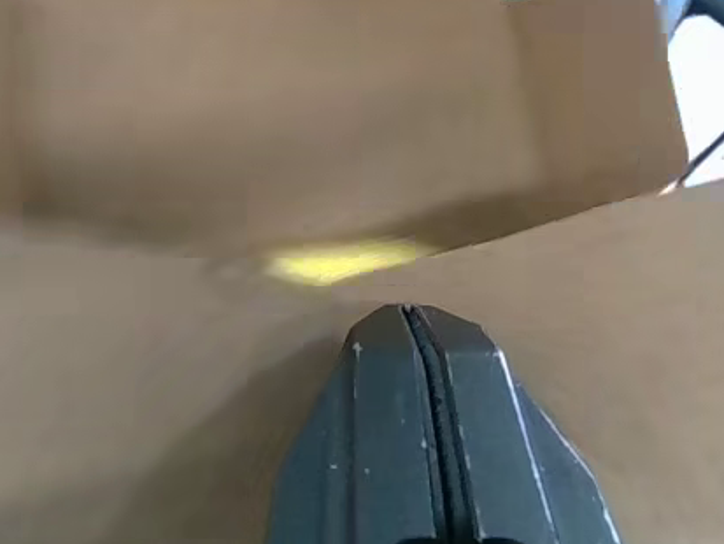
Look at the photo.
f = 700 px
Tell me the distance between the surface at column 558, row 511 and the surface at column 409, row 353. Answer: Approximately 2.4 cm.
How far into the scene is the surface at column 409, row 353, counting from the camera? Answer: Approximately 7.9 cm.
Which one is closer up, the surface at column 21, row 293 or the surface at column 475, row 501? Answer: The surface at column 475, row 501.
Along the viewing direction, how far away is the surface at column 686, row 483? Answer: Approximately 10.0 cm.
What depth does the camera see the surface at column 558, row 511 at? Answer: Approximately 6.3 cm.
